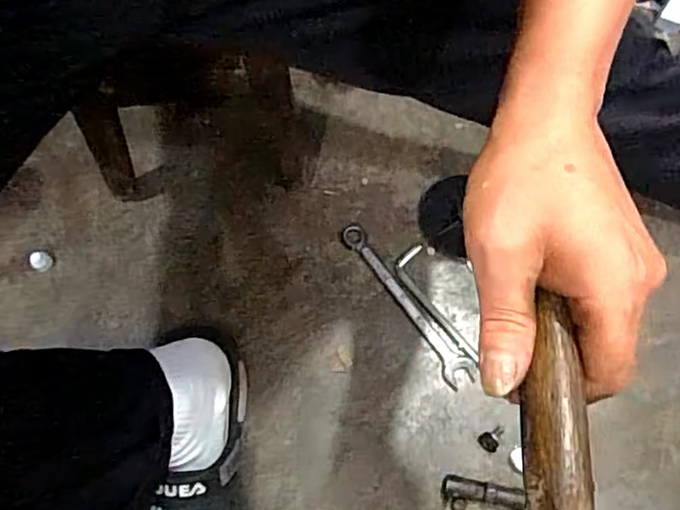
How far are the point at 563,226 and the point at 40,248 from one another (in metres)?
0.614

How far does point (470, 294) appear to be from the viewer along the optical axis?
69.1 centimetres

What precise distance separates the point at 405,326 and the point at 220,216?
24.1 centimetres

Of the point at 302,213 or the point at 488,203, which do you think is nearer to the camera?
the point at 488,203

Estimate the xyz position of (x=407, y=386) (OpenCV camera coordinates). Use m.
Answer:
(0.071, 0.137, 0.650)

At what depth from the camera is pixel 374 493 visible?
23.97 inches

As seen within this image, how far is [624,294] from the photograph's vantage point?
0.784 feet

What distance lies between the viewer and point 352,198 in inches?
28.72

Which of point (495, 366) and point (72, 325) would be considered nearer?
point (495, 366)

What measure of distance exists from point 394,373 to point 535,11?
0.446 meters

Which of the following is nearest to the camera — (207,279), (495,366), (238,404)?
(495,366)

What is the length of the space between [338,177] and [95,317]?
30.8 cm

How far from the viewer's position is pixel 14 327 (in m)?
0.661

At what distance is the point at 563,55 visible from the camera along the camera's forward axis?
0.265 metres

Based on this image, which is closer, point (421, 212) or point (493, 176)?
point (493, 176)

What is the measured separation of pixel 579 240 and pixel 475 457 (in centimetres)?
43.6

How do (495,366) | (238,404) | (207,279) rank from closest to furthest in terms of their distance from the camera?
(495,366) < (238,404) < (207,279)

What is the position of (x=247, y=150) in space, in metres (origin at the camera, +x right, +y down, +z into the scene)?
(-0.108, -0.122, 0.733)

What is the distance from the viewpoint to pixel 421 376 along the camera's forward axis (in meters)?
0.652

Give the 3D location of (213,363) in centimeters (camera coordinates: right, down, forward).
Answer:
(-11.5, 9.9, 57.2)

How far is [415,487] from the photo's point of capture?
61.1 cm

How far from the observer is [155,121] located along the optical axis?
28.72 inches

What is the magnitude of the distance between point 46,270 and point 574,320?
0.597 metres
